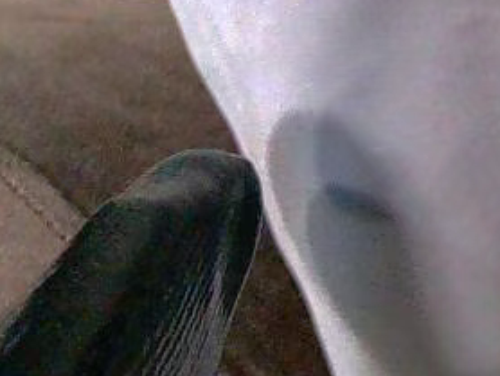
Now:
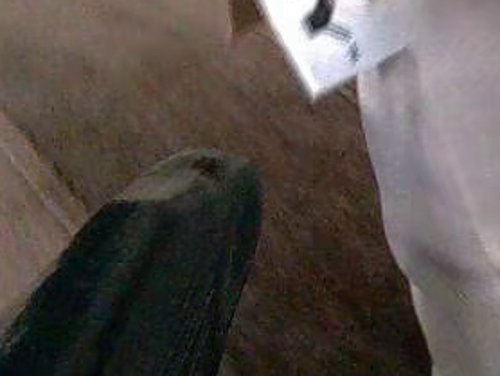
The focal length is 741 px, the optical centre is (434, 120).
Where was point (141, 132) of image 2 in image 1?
[55, 89]
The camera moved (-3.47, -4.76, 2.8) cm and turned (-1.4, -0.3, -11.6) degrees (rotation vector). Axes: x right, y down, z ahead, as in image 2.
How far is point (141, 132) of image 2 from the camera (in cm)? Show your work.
Match in image 1: (55, 89)
Lens distortion: small
Corrected for the turn = (55, 89) rotated by (1.4, 0.3, 11.6) degrees = (75, -4)
Disparity in y = -4 - 132 = -136 px
Pixels from centre = -4 - 120 = -124 px
Depth = (focal length × move down - pixels from centre × move ahead) / disparity = (741 × (-4.76) - (-124) × 2.8) / (-136) = (-3527.16 - (-347.2)) / (-136) = -3179.96 / (-136) = 23.4 cm
